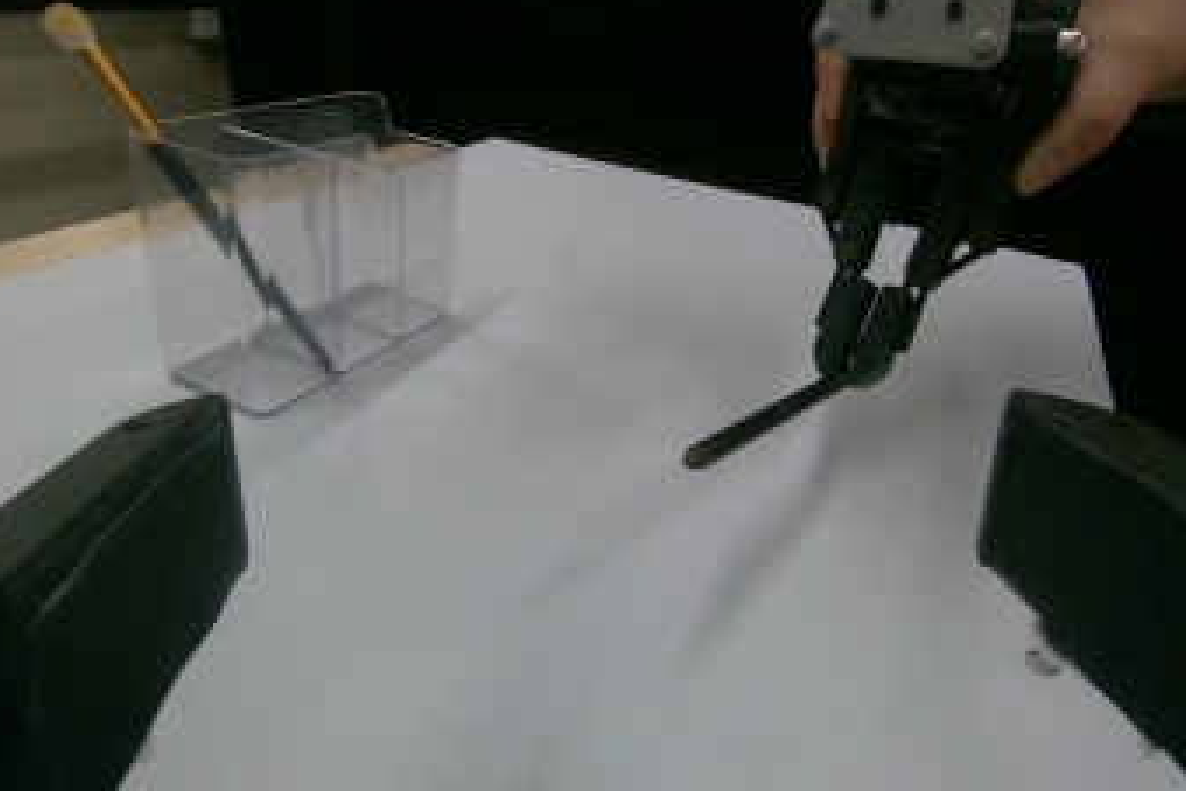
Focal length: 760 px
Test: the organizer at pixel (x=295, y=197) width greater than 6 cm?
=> Yes
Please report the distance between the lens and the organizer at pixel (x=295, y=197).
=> 10.5 in from the camera.
